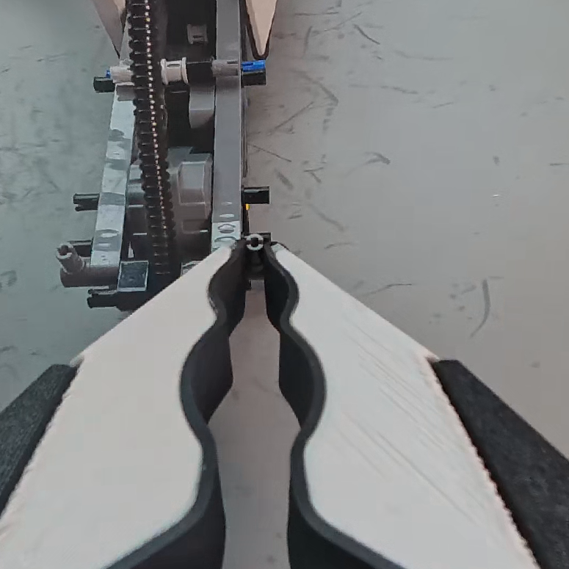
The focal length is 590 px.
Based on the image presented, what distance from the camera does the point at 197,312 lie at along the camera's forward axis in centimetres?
10.8

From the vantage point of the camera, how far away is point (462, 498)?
7.4 centimetres

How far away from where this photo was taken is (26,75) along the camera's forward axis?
0.822 ft

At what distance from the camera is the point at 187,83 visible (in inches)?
7.35

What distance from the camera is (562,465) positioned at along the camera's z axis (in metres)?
0.079

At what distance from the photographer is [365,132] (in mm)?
233

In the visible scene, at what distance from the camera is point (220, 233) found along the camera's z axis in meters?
0.159

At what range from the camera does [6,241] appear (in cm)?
21.9

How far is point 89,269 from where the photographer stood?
15.4 cm
